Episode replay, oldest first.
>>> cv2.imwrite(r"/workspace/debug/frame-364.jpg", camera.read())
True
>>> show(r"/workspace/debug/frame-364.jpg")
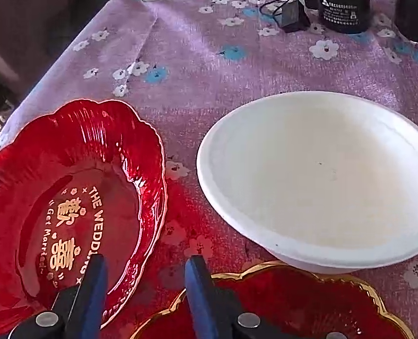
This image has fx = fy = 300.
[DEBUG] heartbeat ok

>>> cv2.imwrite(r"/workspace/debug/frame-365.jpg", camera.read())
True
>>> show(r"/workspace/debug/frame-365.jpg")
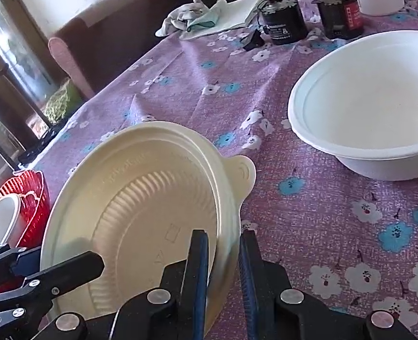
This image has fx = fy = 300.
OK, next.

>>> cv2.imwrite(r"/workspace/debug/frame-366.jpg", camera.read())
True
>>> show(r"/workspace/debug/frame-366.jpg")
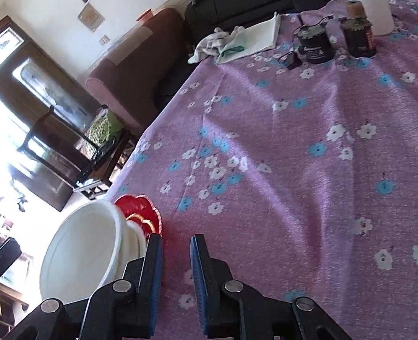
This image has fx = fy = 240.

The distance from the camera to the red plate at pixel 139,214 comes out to 12.3 inches.
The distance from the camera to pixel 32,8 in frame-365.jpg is 103.4 inches.
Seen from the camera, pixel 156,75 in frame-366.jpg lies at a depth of 59.3 inches.
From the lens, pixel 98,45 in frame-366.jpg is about 89.6 inches away.
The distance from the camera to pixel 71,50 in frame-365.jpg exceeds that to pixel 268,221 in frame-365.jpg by 41.5 inches.
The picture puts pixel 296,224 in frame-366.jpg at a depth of 8.5 inches.
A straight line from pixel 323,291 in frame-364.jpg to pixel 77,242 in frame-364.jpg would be 7.0 inches long.
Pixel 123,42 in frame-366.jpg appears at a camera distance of 52.8 inches.
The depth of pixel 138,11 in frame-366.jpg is 69.3 inches.
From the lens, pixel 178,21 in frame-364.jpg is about 13.1 inches away.
